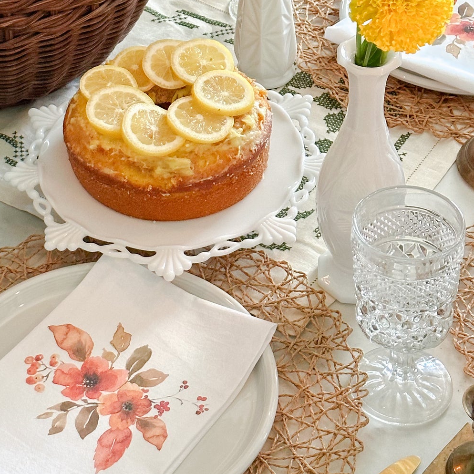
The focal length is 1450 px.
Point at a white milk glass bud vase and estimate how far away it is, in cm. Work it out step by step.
Location: (355, 168)
Endpoints: (332, 294), (355, 37)
Span in the image = √((355 - 332)² + (294 - 37)²) = 258 px
Real span ≈ 21.9 cm
Depth = focal length × real span / span in the image = 1450 × 21.9 / 258 = 123.1 cm
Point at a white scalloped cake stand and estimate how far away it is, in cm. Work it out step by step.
Location: (172, 238)
Endpoints: (35, 207), (313, 185)
Span in the image = √((313 - 35)² + (207 - 185)²) = 279 px
Real span ≈ 25.0 cm
Depth = focal length × real span / span in the image = 1450 × 25.0 / 279 = 129.9 cm
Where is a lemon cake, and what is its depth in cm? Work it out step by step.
Location: (169, 131)
Endpoints: (64, 137), (270, 126)
Span in the image = √((270 - 64)² + (137 - 126)²) = 206 px
Real span ≈ 18.4 cm
Depth = focal length × real span / span in the image = 1450 × 18.4 / 206 = 129.5 cm
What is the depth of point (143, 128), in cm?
128.7
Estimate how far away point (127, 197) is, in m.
1.277
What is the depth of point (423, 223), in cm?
119.6
